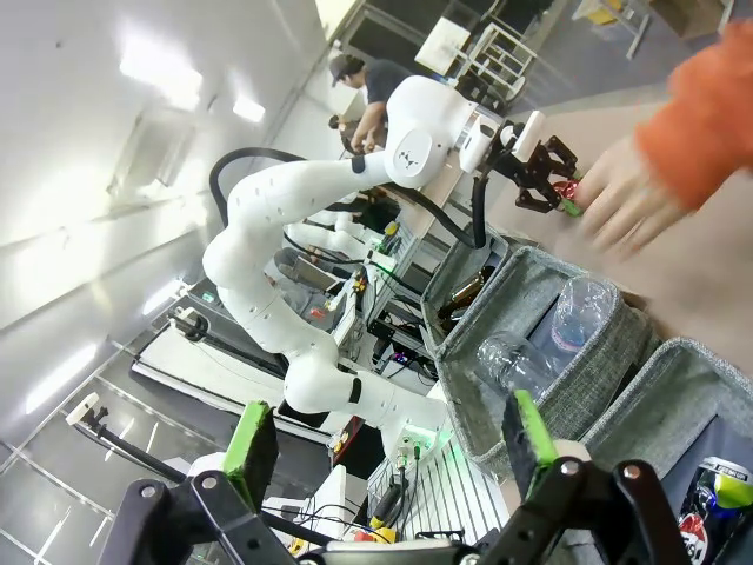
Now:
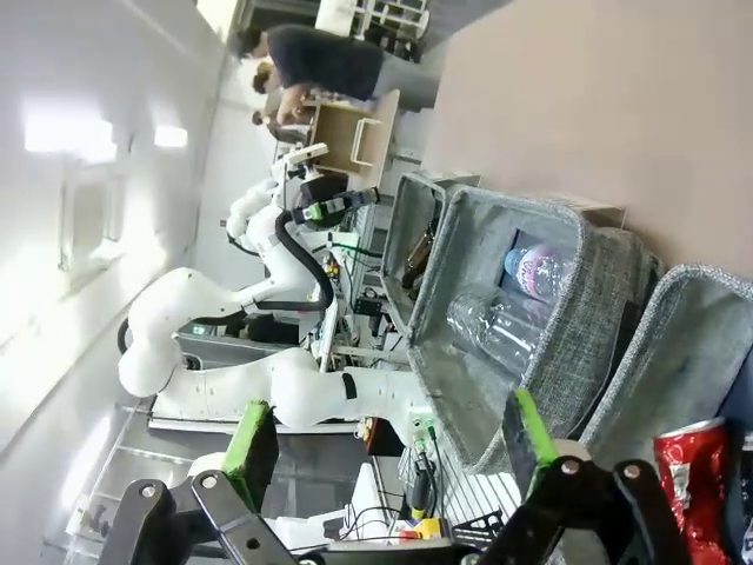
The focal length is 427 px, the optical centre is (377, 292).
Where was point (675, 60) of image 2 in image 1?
[723, 200]
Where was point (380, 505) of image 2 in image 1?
[343, 505]
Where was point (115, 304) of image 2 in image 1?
[145, 243]
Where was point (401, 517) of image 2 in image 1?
[358, 523]
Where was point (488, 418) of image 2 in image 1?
[491, 434]
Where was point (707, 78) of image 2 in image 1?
[741, 220]
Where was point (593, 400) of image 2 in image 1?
[587, 428]
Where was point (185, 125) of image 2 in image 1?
[264, 104]
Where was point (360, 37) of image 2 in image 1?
[454, 80]
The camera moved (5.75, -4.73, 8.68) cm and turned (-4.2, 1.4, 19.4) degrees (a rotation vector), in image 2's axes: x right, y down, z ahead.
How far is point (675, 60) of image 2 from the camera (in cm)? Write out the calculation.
Same point in image 1: (723, 200)
Lens distortion: too large to triangulate
Depth by eye ≈ 26.3 cm
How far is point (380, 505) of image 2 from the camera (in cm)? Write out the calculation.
Same point in image 1: (343, 505)
Lens distortion: too large to triangulate
Depth by eye ≈ 102.1 cm
